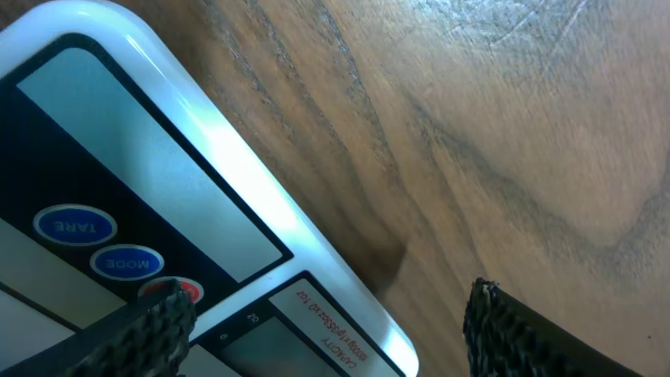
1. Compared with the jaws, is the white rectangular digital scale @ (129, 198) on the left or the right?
Left
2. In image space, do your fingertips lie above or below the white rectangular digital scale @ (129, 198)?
Below
